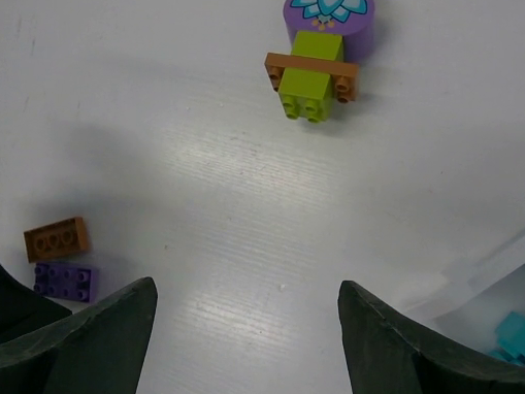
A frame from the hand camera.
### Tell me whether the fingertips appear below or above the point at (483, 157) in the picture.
The fingertips appear below the point at (483, 157) in the picture.

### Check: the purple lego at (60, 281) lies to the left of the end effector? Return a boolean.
true

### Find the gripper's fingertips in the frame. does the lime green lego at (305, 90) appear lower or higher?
The lime green lego at (305, 90) is higher in the frame.

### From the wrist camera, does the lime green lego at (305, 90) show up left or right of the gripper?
I'd say right.

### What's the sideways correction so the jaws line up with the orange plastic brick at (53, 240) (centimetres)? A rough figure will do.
It's 19 centimetres left.

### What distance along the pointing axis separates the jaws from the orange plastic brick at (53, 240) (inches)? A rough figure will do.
Still 6 inches.

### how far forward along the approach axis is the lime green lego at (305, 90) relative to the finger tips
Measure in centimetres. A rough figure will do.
Approximately 16 centimetres.

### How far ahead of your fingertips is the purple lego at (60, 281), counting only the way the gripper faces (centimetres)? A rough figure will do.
Around 12 centimetres to go.

